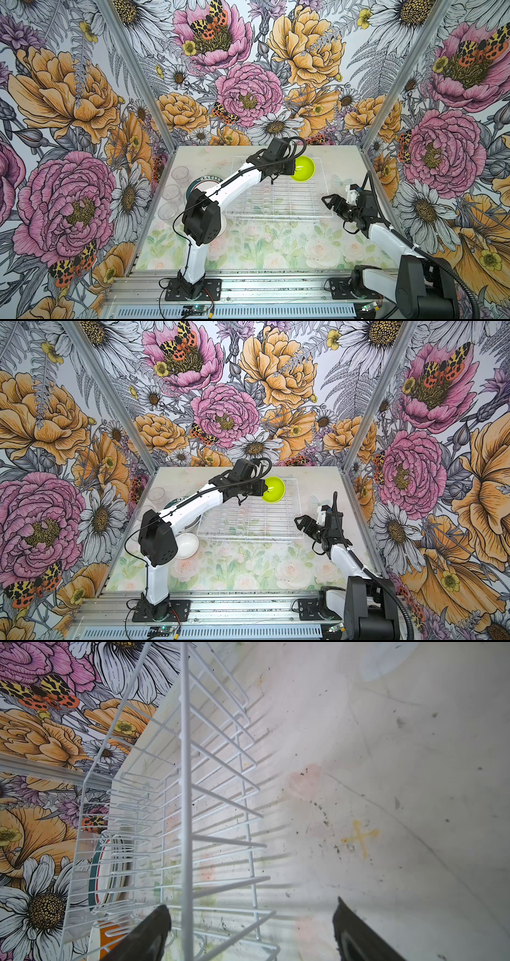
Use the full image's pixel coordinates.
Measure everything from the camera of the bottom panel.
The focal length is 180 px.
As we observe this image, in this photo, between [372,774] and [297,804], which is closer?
[372,774]

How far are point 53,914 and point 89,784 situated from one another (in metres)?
0.453

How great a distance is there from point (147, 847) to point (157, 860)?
0.205ft

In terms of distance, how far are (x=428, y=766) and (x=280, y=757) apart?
0.117m

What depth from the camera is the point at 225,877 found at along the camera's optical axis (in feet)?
0.740

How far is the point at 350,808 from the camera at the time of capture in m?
0.146

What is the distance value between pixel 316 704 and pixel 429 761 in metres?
0.102

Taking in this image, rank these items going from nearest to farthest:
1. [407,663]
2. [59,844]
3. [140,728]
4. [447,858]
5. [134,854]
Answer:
[447,858], [407,663], [134,854], [140,728], [59,844]

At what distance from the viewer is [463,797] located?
10.9 cm

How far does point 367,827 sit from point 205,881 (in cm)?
20.8

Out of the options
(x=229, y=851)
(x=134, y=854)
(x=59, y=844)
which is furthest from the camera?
(x=59, y=844)

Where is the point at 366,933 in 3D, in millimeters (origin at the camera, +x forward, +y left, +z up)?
(70, -43, -48)

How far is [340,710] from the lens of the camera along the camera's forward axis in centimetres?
16.6

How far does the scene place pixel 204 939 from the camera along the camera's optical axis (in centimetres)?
23.2

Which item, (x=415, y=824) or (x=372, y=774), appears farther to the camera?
(x=372, y=774)

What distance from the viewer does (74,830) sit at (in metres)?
0.680

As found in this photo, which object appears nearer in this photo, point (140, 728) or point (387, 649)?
point (387, 649)

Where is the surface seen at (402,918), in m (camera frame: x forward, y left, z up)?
(0.115, -0.094, -0.069)

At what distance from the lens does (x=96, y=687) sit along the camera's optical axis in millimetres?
454

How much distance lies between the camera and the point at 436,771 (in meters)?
0.118

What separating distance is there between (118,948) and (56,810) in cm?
91.2

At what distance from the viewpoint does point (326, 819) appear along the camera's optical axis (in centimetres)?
15.7

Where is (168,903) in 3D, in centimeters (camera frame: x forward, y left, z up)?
(30.7, 15.0, -16.5)
